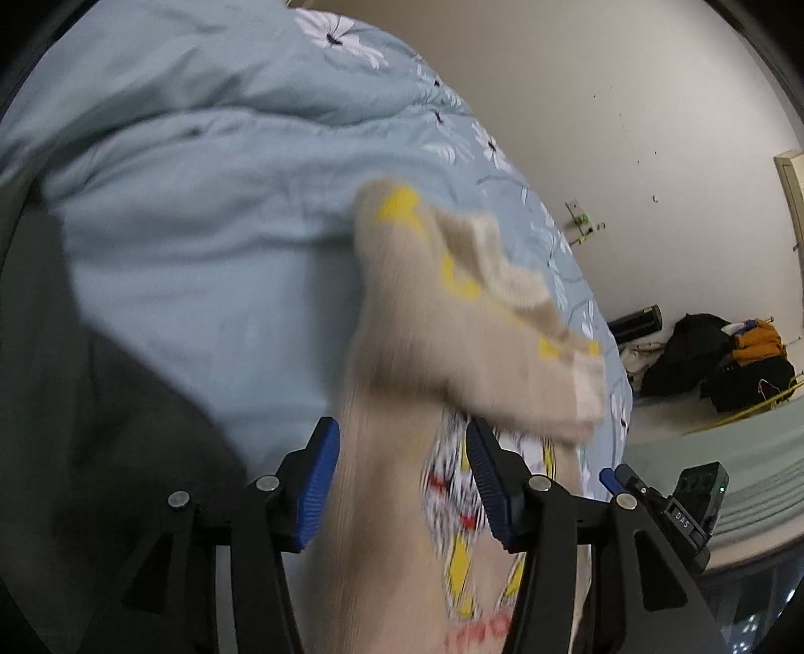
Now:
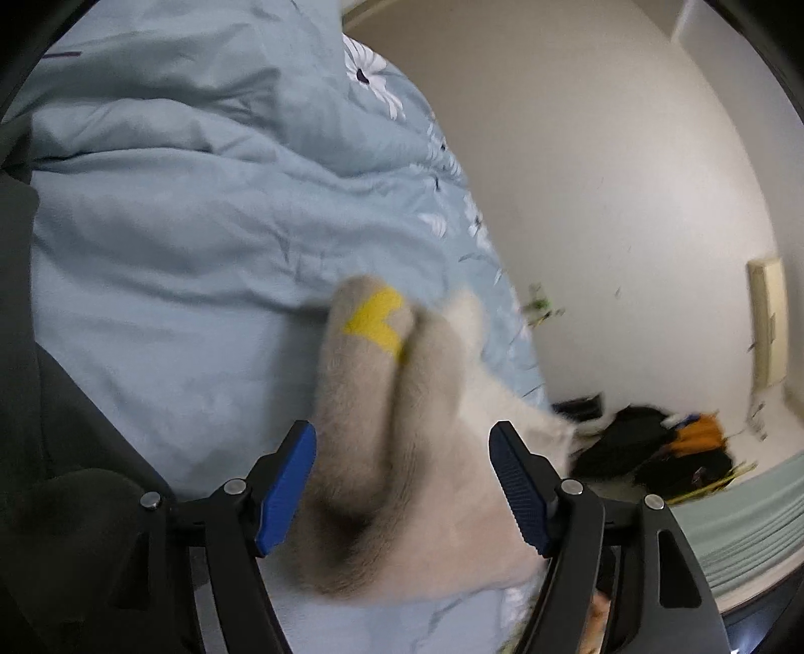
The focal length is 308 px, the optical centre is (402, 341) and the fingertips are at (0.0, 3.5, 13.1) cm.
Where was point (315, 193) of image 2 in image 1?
[300, 140]
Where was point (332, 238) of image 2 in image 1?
[328, 172]
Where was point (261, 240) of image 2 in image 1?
[261, 191]
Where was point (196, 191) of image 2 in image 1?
[196, 169]
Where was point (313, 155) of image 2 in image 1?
[300, 118]
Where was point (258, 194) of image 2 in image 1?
[249, 157]
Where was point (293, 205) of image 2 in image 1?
[282, 156]
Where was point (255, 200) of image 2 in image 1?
[248, 161]
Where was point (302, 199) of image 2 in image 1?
[290, 149]
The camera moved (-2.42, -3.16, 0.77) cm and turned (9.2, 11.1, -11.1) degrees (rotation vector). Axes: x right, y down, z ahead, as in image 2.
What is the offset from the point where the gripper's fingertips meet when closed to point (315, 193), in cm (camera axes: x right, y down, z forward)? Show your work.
Same point in image 1: (300, 140)
Lens distortion: noticeable, but triangulation still works here
With the camera's turn undone = (300, 140) rotated by (-9.2, -11.1, 11.1) degrees = (279, 173)
Shift in x = 279 − 315 = -36 px
Pixels from centre = 279 − 402 = -123 px
Depth = (focal length × move right − pixels from centre × move ahead) ÷ shift = (308 × (-2.42) − (-123) × 0.77) ÷ (-36) = (-745.36 − (-94.71)) ÷ (-36) = -650.65 ÷ (-36) = 18.1 cm
Right of the camera ≈ -5.8 cm
Down from the camera ≈ -9.8 cm
Offset = (right, down, depth) − fingertips = (-5.8, -9.8, 18.1) − (0.0, 3.5, 13.1) = (-5.8, -13.3, 5.0) cm
Between the fingers? no
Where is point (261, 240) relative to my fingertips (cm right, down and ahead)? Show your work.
Same point in image 1: (261, 191)
Lens distortion: too large to triangulate
Depth by eye ≈ 15.4 cm
Right of the camera ≈ -8.0 cm
Down from the camera ≈ -5.7 cm
Offset = (right, down, depth) − fingertips = (-8.0, -5.7, 15.4) − (0.0, 3.5, 13.1) = (-8.0, -9.2, 2.3) cm
Between the fingers? no
